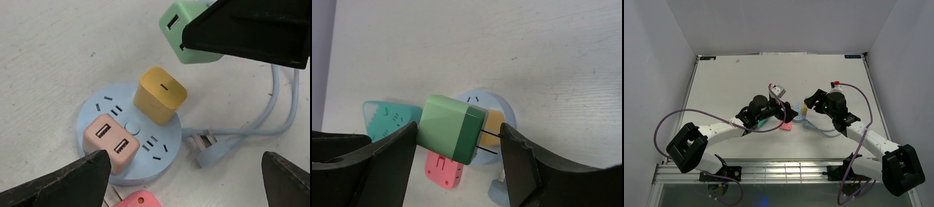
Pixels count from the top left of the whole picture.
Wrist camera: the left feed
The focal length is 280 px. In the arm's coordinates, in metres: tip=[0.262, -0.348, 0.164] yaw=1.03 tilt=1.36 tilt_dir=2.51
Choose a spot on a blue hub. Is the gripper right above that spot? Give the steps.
Blue hub: at (91, 106)
Spot straight below the gripper: (138, 203)
Error right in the picture ≈ -0.054 m
Error up in the picture ≈ 0.083 m
Picture right, in the arm's axes = (cos(yaw), sin(yaw)) = (cos(1.03), sin(1.03)) = (0.515, 0.857)
Picture up, in the arm's axes = (-sin(yaw), cos(yaw)) = (-0.857, 0.515)
Move = error right × picture right + error up × picture up = -0.054 × (0.515, 0.857) + 0.083 × (-0.857, 0.515) = (-0.099, -0.004) m
New position = tip + move = (0.262, -0.348) + (-0.099, -0.004) = (0.163, -0.352) m
Distance to move = √((-0.099)² + (-0.004)²) = 0.099 m
Lined up (within 0.02 m)? 0.099 ≥ 0.02, so no
